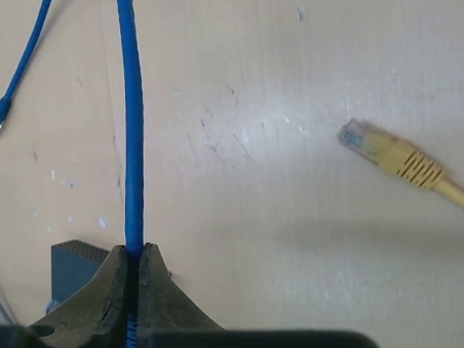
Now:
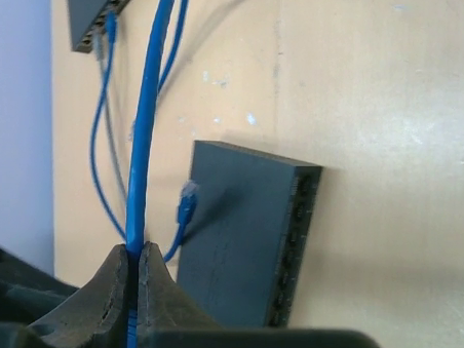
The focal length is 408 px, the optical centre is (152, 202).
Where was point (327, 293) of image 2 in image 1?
out of view
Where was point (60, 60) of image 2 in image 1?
out of view
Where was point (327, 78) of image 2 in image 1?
[165, 195]
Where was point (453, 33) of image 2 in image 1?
[255, 175]
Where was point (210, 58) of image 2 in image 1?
[56, 157]
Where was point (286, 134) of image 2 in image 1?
hidden
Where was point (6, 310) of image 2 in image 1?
out of view
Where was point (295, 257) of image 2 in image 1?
out of view
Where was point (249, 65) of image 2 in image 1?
[95, 171]
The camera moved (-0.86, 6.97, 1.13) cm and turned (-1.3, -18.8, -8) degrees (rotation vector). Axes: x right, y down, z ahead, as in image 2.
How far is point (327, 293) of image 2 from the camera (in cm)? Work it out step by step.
Match in image 1: out of view, so can't triangulate
Depth by eye ≈ 24.1 cm
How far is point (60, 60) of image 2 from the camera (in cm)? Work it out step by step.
Match in image 1: out of view, so can't triangulate
Depth by eye ≈ 64.9 cm
